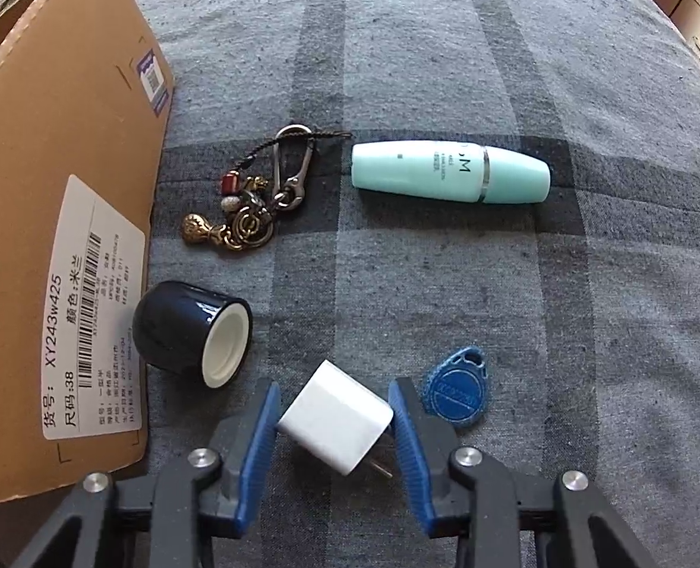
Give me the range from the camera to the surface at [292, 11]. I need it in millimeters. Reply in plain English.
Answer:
From the viewpoint of this photo, the surface at [292, 11] is 196 millimeters away.
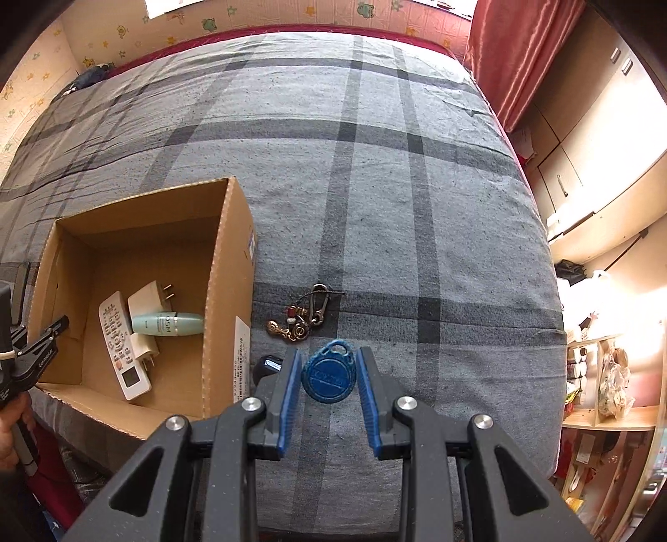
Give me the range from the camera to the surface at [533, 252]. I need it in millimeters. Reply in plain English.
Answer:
From the viewpoint of this photo, the surface at [533, 252] is 304 millimeters away.
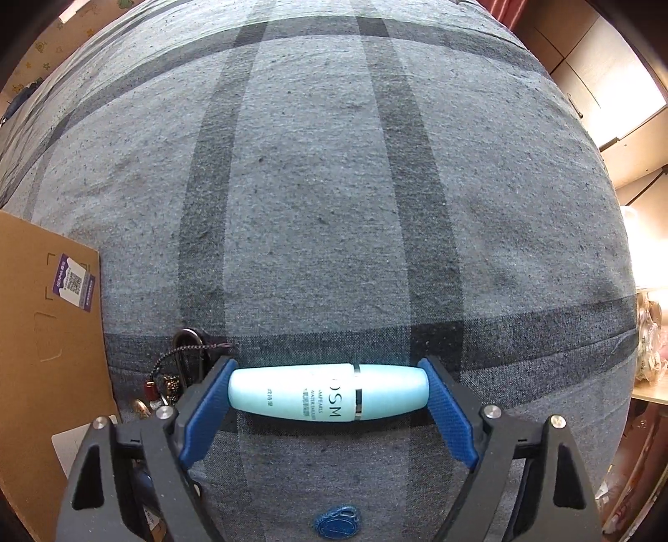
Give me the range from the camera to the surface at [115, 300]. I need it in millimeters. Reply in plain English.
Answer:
From the viewpoint of this photo, the surface at [115, 300] is 121 millimeters away.
